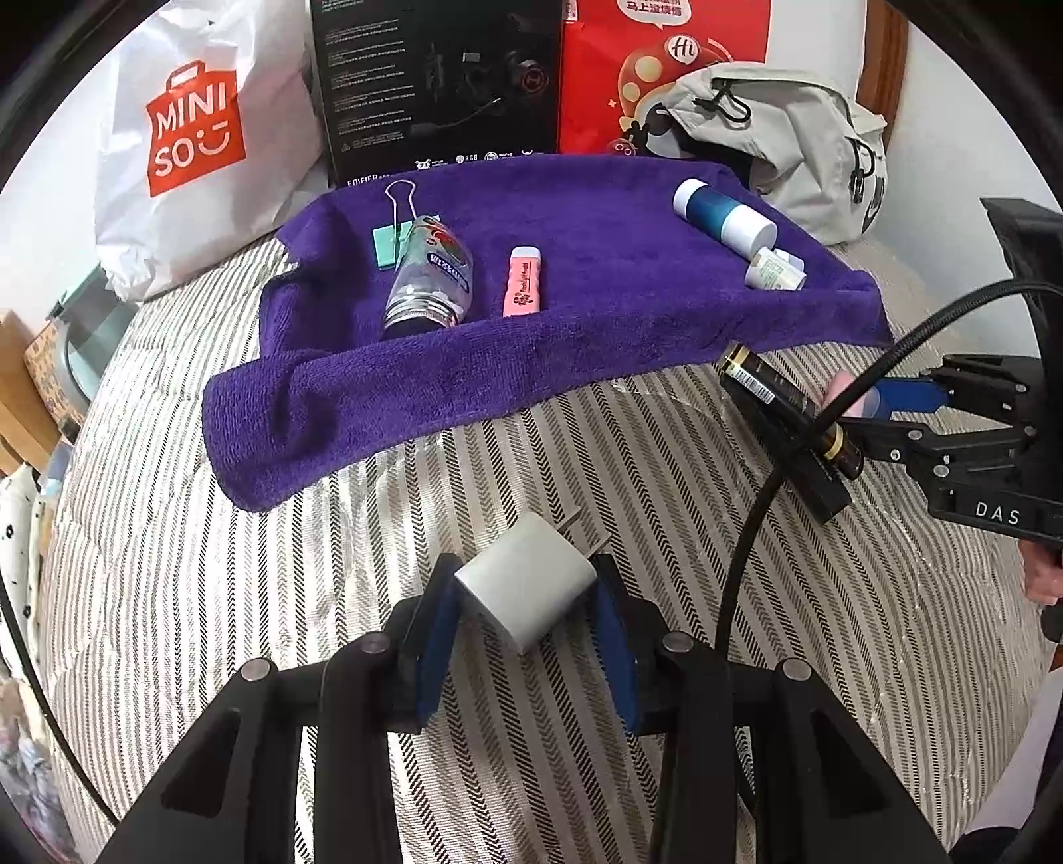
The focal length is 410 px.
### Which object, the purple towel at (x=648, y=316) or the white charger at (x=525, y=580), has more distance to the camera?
The purple towel is the farther one.

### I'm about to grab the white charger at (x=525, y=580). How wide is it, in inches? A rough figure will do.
Looks like 1 inch.

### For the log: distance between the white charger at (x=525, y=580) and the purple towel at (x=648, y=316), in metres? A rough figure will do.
0.11 metres

